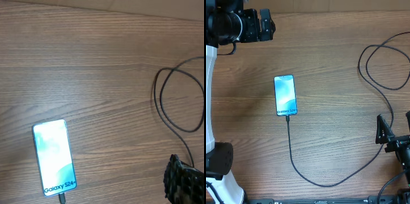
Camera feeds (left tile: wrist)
Is the phone at x=53, y=156 left or right of the gripper, and by how much? 61 mm to the left.
Moving forward 100 mm along where it's aimed, does the hand stay short of the phone at x=53, y=156? True or false? True.
